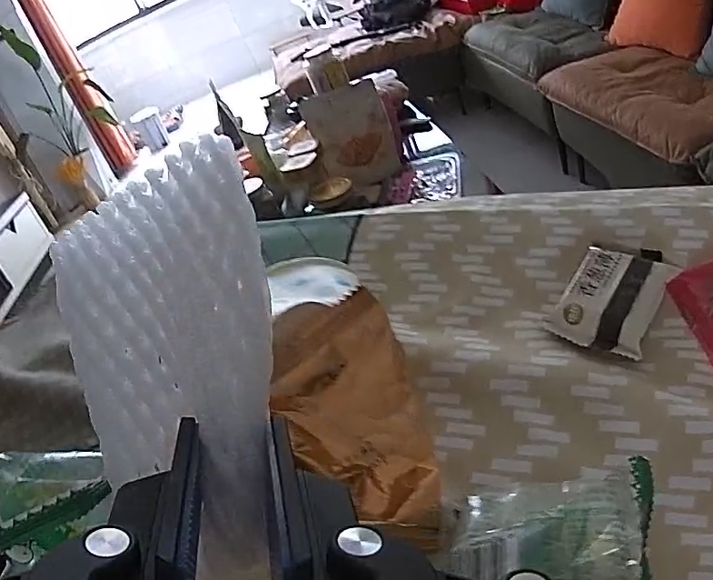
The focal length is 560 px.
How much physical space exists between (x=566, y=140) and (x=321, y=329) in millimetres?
1537

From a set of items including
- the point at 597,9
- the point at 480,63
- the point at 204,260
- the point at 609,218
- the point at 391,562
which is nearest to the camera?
the point at 391,562

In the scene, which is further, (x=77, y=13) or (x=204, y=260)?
(x=77, y=13)

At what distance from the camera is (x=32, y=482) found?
0.533 ft

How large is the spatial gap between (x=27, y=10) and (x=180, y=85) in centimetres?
172.6

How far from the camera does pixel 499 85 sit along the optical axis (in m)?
1.908

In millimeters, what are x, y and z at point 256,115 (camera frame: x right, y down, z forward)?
(-325, -599, 1826)

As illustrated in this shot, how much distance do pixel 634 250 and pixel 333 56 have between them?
5.521ft

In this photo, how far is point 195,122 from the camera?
13.201 feet

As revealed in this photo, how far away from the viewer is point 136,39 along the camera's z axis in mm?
4279

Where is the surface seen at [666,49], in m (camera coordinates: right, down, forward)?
(0.922, -0.658, 1.309)

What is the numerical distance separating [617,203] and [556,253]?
49 millimetres

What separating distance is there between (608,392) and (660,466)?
0.040 metres

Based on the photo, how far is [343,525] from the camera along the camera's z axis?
84 mm

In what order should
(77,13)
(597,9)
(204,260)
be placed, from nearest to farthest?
(204,260) → (597,9) → (77,13)

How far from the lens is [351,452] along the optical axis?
0.200m

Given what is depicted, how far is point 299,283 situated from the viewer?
26.9 cm

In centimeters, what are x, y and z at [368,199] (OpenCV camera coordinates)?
(2.5, -17.3, 107.5)

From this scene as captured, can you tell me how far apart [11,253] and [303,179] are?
204.0 cm

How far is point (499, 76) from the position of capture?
185.6 cm

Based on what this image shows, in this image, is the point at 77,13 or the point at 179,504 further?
the point at 77,13

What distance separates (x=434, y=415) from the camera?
222mm

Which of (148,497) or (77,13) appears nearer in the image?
(148,497)
